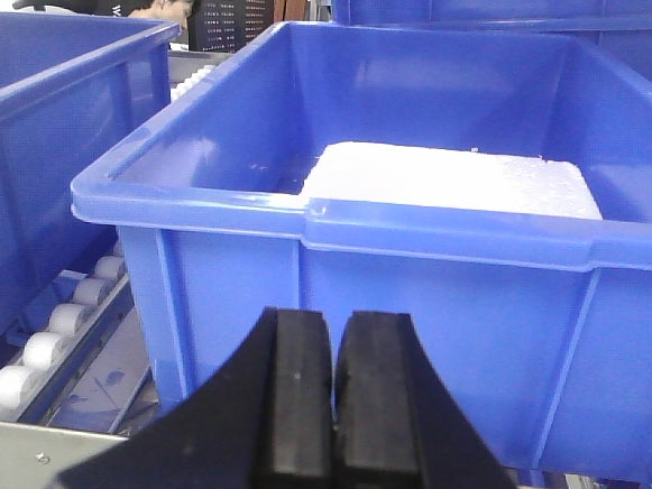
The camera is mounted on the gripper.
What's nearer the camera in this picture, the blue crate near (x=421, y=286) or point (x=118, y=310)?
The blue crate near (x=421, y=286)
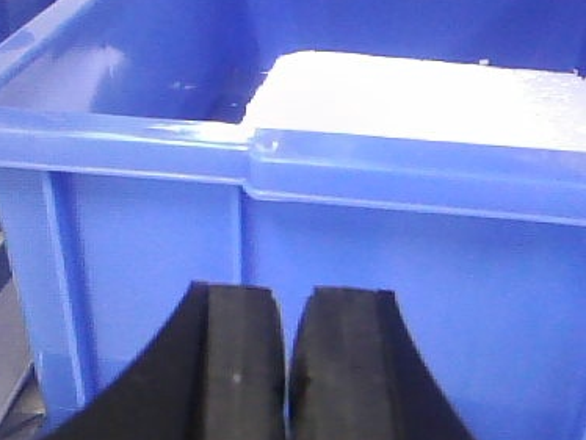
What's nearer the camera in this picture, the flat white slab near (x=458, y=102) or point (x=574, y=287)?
Point (x=574, y=287)
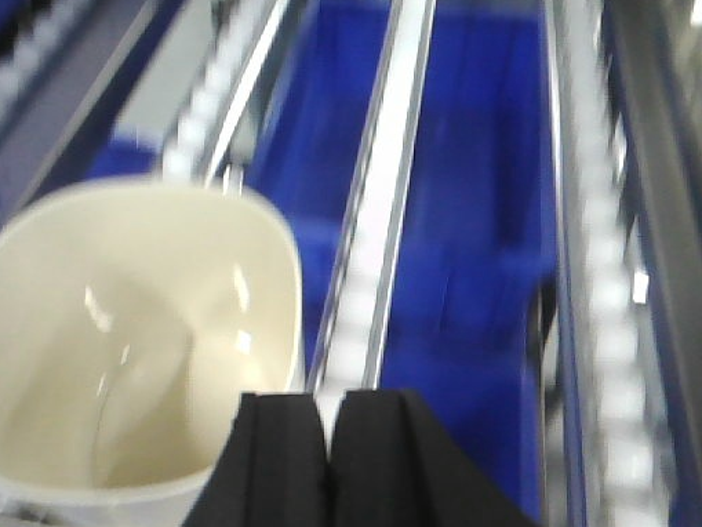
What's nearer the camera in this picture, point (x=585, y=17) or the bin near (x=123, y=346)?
The bin near (x=123, y=346)
